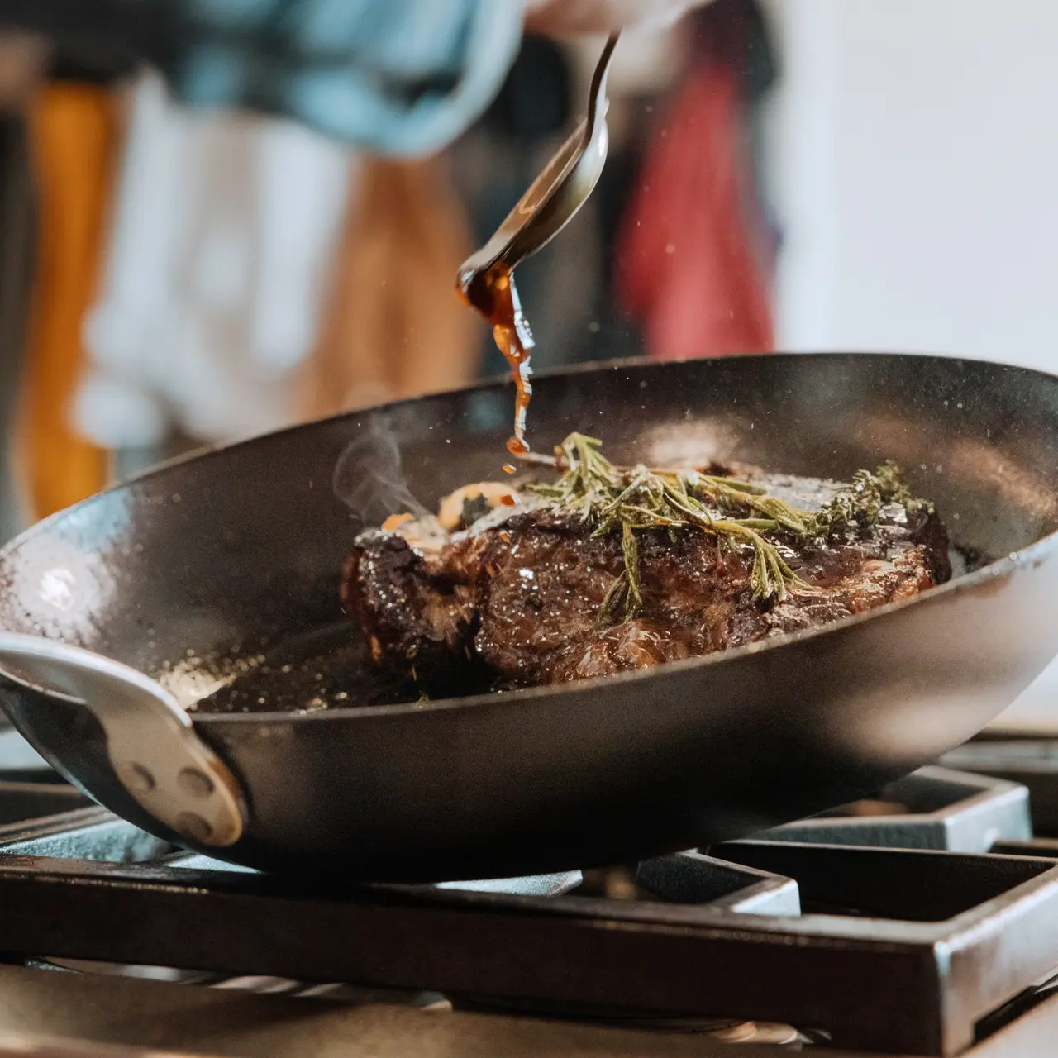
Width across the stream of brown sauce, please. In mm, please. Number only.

9

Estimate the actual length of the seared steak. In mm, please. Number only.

157

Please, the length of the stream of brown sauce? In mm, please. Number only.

50

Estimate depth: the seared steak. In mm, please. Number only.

526

